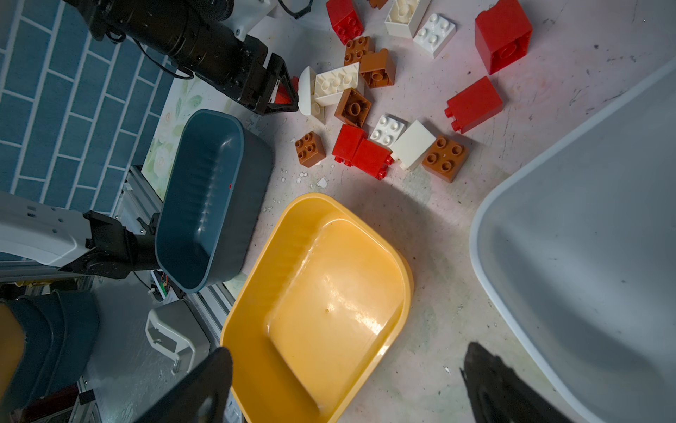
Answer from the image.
Prompt: Across the image, toward the yellow tray near x=315, y=322, which way does the brown brick near x=447, y=154 need to go? Left or right?
1: right
2: left
Response: 2

Prompt: To get the cream-white oblong lego near x=435, y=34 over to the yellow tray near x=315, y=322, would it have to go right or left in the image?
1: left
2: right
Response: 1

Prompt: Estimate the width of the cream-white oblong lego near x=435, y=34: is it above 0.06 m?
1: Yes
2: No
Response: 2

